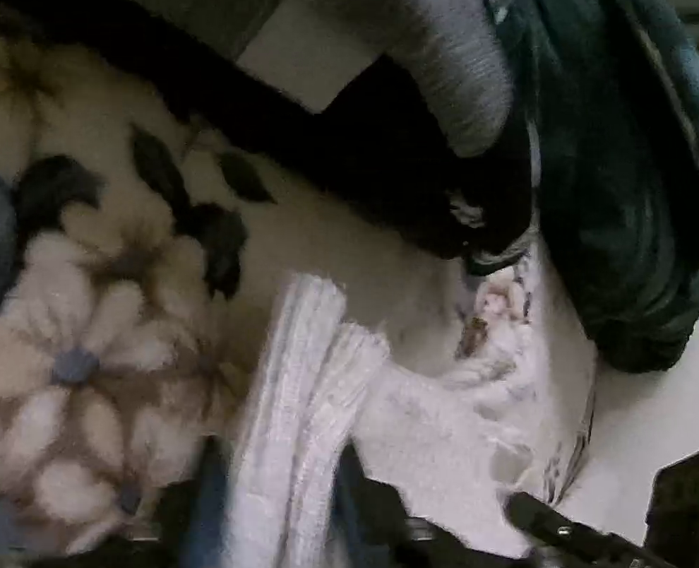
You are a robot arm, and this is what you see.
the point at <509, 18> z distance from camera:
38 centimetres
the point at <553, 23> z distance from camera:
38 centimetres
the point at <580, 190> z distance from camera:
41 centimetres
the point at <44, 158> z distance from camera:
11 centimetres
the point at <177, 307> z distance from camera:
15 centimetres
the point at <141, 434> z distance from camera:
13 centimetres
